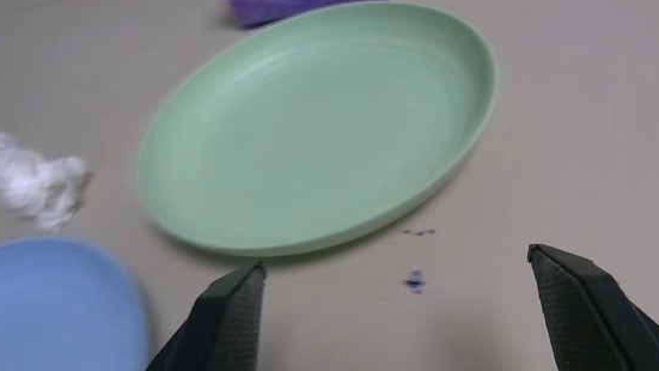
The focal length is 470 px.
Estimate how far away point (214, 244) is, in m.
0.21
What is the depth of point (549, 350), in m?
0.16
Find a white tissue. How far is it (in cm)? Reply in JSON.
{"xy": [42, 189], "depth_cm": 26.1}
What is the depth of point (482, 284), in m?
0.18
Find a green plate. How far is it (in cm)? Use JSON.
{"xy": [322, 127], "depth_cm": 25.9}
